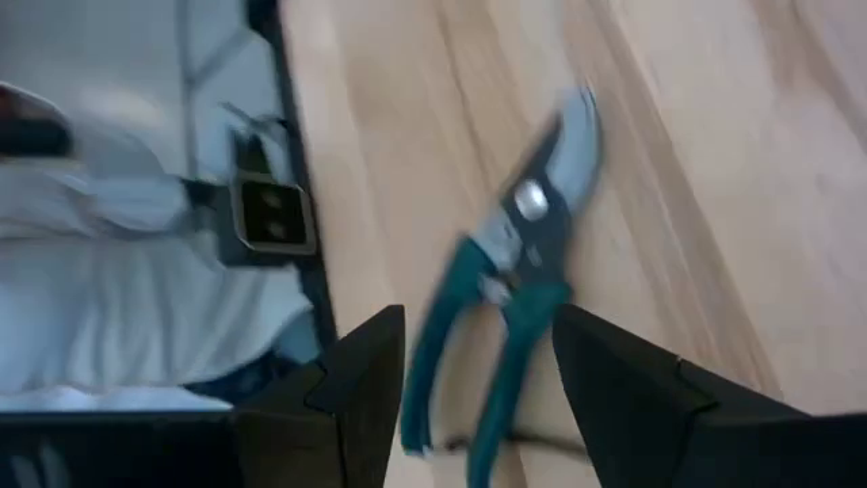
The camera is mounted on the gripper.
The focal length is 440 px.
Gripper pointing at the dark green handle at (458,296) with under 1cm of offset from its axis? True or false? -> False
How much further along its pointing direction must the tool tip go to reach the level of the dark green handle at (458,296), in cm? -> 6.6cm
